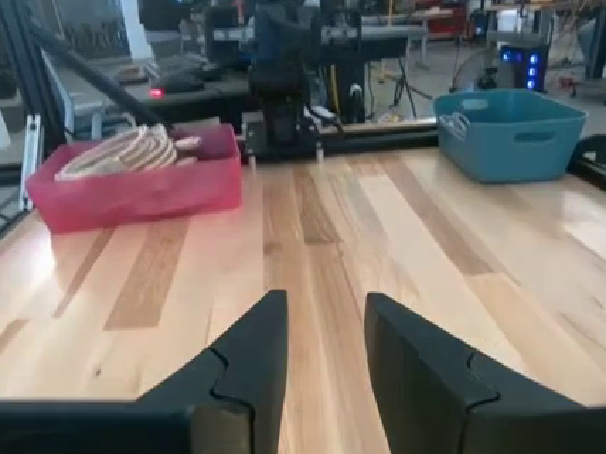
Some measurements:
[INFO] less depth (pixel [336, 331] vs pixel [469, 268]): pixel [336, 331]
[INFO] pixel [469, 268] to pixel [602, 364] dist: 13 cm
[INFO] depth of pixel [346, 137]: 78 cm
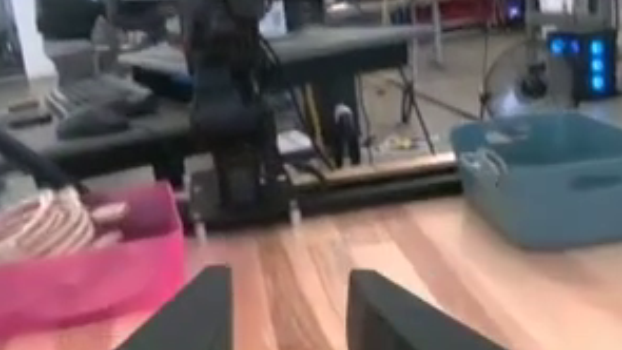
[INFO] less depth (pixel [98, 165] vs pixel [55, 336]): pixel [55, 336]
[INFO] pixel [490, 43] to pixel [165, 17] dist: 500 cm
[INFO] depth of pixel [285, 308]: 57 cm
